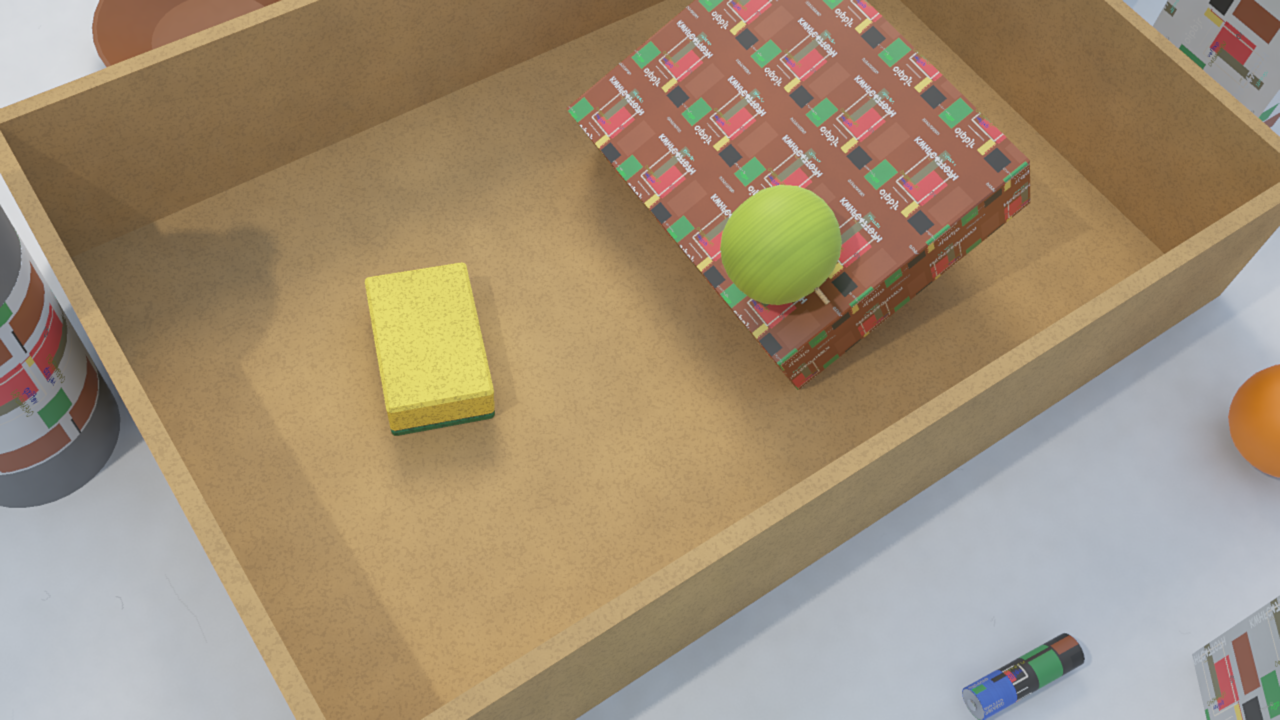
Q: Kindly provide the distance between the battery near (1023, 676) and the spot at (153, 36). Report lengths in cm.
A: 67.0
Q: Distance between the sponge near (429, 349) and the box near (818, 132) please
Report lengths in cm.
A: 24.9
Q: What depth would a depth sensor at the camera report for the spot at (1107, 530)? Report lengths in cm.
A: 69.5
Q: From this vantage point, how far off is the box near (818, 132)? Report lengths in cm.
A: 69.7
Q: Depth of the battery near (1023, 676) from the viewer? Report lengths in cm.
A: 62.8
Q: Could you check if the sponge near (429, 349) is closer to the camera than 100 cm?
A: yes
Q: Tell me which of the spot at (1145, 6) and the spot at (1050, 25) sits nearer to the lens.
A: spot at (1050, 25)
